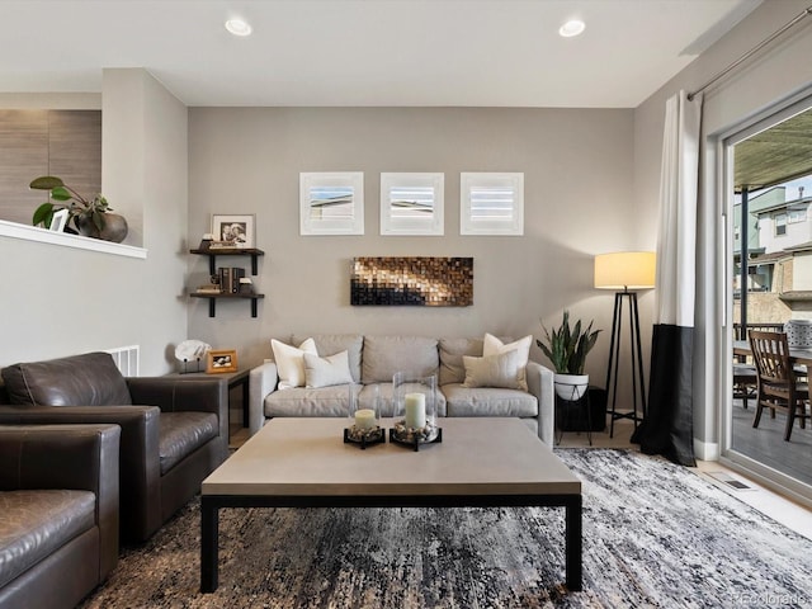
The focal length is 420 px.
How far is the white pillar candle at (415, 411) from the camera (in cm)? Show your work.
Endpoints: (415, 392), (415, 430)
Real size ≈ 17.9 cm
Apparent size = 430 - 392 = 38 px
Distance = focal length * real size / apparent size = 420 * 17.9 / 38 = 197.8 cm
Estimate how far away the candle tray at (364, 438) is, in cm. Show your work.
Endpoints: (343, 437), (385, 437)
Real size ≈ 20.6 cm
Apparent size = 385 - 343 = 42 px
Distance = focal length * real size / apparent size = 420 * 20.6 / 42 = 206.0 cm
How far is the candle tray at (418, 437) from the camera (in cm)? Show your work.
Endpoints: (388, 435), (442, 438)
Real size ≈ 25.8 cm
Apparent size = sqrt((442 - 388)^2 + (438 - 435)^2) = 54 px
Distance = focal length * real size / apparent size = 420 * 25.8 / 54 = 200.7 cm
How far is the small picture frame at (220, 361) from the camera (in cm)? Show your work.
Endpoints: (206, 361), (237, 361)
Real size ≈ 26.5 cm
Apparent size = 237 - 206 = 31 px
Distance = focal length * real size / apparent size = 420 * 26.5 / 31 = 359.0 cm
